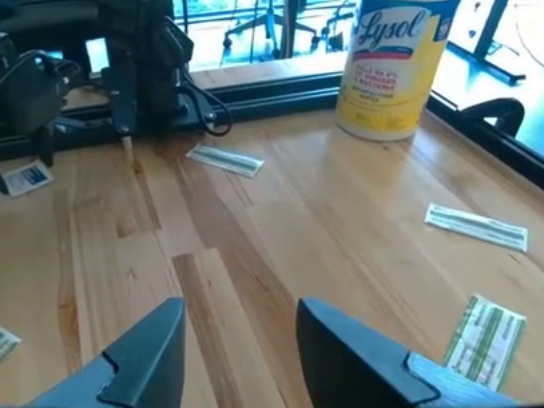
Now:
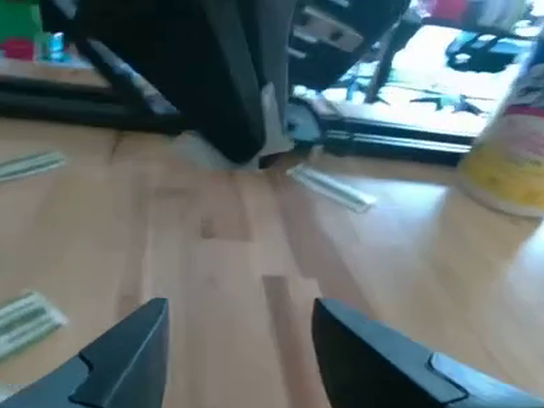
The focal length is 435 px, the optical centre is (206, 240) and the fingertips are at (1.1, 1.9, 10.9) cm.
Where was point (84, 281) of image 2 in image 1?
[28, 302]
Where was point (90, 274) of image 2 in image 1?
[31, 296]
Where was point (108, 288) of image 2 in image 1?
[48, 302]
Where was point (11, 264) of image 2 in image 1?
out of view
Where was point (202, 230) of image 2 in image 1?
[117, 230]
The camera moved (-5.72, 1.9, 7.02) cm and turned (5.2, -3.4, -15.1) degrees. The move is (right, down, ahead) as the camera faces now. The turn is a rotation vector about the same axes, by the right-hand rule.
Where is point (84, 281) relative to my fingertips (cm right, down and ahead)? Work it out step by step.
Match in image 1: (28, 302)
Lens distortion: small
Without the rotation = (28, 302) rotated by (-5.2, 3.4, 15.1) degrees = (40, 296)
Parallax in x = 40 - 84 = -44 px
Pixels from centre = 40 - 206 = -166 px
Depth = (focal length × move right - pixels from centre × move ahead) / parallax = (435 × (-5.72) - (-166) × 7.02) / (-44) = (-2488.2 - (-1165.32)) / (-44) = -1322.88 / (-44) = 30.1 cm
Right of the camera = (x - centre x) × depth / focal length = (84 - 206) × 30.1 / 435 = -8.4 cm
Down from the camera = (y - centre y) × depth / focal length = (281 - 240) × 30.1 / 435 = 2.8 cm
From the fingertips = (right, down, depth) - fingertips = (-8.4, 2.8, 30.1) - (1.1, 1.9, 10.9) = (-9.5, 0.9, 19.2) cm
Would the fingertips close on that exact spot? no
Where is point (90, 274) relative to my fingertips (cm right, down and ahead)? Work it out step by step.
Match in image 1: (31, 296)
Lens distortion: small
Without the rotation = (31, 296) rotated by (-5.2, 3.4, 15.1) degrees = (45, 291)
Parallax in x = 45 - 90 = -45 px
Pixels from centre = 45 - 206 = -161 px
Depth = (focal length × move right - pixels from centre × move ahead) / parallax = (435 × (-5.72) - (-161) × 7.02) / (-45) = (-2488.2 - (-1130.22)) / (-45) = -1357.98 / (-45) = 30.2 cm
Right of the camera = (x - centre x) × depth / focal length = (90 - 206) × 30.2 / 435 = -8.1 cm
Down from the camera = (y - centre y) × depth / focal length = (274 - 240) × 30.2 / 435 = 2.4 cm
From the fingertips = (right, down, depth) - fingertips = (-8.1, 2.4, 30.2) - (1.1, 1.9, 10.9) = (-9.2, 0.5, 19.3) cm
Would the fingertips close on that exact spot? no
